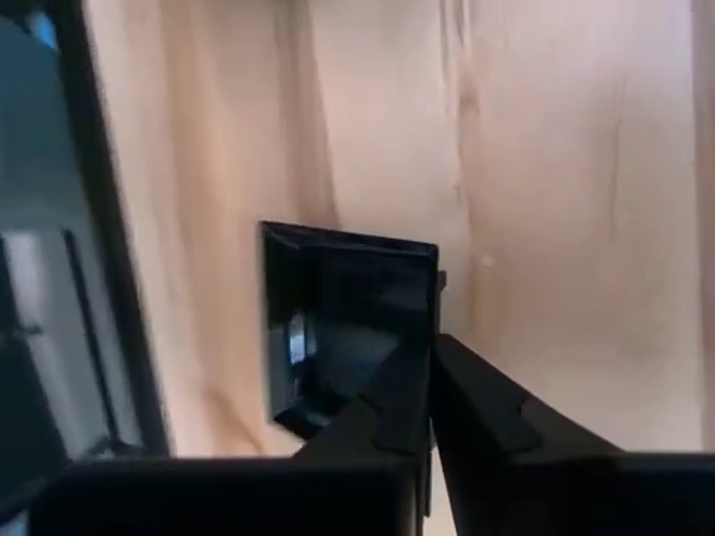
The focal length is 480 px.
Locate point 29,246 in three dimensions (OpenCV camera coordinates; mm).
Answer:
(-132, -9, 202)

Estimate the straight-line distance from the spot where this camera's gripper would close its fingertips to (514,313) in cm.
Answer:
2.7

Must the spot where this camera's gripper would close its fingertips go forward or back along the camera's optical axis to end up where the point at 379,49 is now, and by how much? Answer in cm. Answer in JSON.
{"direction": "forward", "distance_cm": 2.0}

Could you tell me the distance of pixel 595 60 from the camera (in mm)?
102

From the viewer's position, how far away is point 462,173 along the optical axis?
12.2 centimetres

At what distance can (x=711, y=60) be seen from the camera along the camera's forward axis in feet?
0.300

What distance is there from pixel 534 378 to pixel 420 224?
50 millimetres

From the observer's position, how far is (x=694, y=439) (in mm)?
104

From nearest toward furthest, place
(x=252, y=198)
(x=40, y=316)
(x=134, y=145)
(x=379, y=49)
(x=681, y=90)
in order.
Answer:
1. (x=681, y=90)
2. (x=379, y=49)
3. (x=252, y=198)
4. (x=134, y=145)
5. (x=40, y=316)

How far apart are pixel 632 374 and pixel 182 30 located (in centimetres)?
17.0

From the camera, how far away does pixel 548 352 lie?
4.66 inches

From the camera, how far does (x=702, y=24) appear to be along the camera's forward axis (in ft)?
0.299

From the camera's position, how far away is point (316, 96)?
14.1 centimetres

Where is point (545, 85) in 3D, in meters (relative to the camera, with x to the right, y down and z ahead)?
(0.043, -0.042, 0.108)

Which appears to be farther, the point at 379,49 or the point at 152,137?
the point at 152,137

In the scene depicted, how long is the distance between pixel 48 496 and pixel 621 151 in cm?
11.3

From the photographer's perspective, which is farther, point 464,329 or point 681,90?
point 464,329

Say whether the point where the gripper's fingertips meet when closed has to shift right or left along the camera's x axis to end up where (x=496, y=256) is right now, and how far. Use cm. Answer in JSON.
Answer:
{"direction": "right", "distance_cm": 1.8}

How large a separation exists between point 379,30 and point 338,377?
9.3cm

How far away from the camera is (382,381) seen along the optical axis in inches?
3.10

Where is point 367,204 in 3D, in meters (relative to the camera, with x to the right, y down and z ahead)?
(0.003, -0.018, 0.138)

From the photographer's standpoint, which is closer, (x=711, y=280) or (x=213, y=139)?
(x=711, y=280)

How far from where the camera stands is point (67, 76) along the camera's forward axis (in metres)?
0.193

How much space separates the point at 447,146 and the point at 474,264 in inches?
1.23

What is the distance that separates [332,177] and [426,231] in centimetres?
3.3

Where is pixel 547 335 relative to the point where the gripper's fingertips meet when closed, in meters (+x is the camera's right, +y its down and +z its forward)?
(0.030, -0.002, 0.010)

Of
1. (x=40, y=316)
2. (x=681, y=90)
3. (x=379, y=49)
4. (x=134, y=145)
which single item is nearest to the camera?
(x=681, y=90)
